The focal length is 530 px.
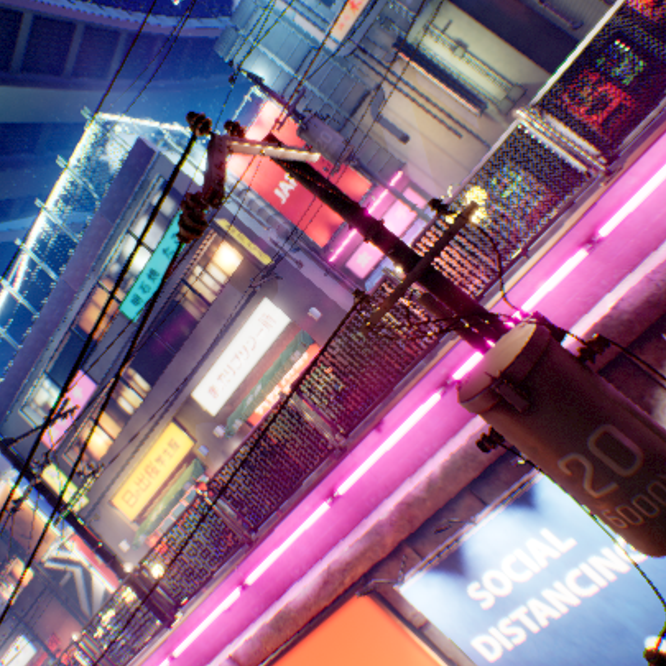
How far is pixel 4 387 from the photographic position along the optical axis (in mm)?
23775

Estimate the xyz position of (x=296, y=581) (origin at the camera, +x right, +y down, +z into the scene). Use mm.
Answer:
(-595, 3734, 8354)

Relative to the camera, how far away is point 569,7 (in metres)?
15.7

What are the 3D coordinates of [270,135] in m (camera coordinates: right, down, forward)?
(-0.62, -1.94, 4.95)

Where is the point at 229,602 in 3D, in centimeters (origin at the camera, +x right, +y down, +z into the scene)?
(-171, 430, 877)

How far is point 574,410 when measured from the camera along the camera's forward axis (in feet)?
12.3

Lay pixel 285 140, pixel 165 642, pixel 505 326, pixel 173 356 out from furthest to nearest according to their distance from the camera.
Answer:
pixel 173 356, pixel 285 140, pixel 165 642, pixel 505 326

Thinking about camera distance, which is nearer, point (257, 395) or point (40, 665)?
point (257, 395)

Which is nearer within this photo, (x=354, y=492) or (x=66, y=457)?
(x=354, y=492)

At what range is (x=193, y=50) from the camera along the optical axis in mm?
37069

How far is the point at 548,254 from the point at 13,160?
33.1 m

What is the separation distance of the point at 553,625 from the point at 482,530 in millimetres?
1280

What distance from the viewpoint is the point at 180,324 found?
2104cm

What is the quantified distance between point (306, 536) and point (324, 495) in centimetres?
80

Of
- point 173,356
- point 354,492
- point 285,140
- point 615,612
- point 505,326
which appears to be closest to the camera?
point 505,326

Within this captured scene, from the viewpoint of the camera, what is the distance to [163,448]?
2226 centimetres

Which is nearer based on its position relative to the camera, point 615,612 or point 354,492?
point 615,612

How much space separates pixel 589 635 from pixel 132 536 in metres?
22.0

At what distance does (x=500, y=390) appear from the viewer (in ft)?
12.2

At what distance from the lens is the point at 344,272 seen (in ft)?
66.8

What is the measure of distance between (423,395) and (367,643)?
367 cm

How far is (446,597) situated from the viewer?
6.69 metres

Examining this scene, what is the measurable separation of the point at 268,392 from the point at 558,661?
1364 cm
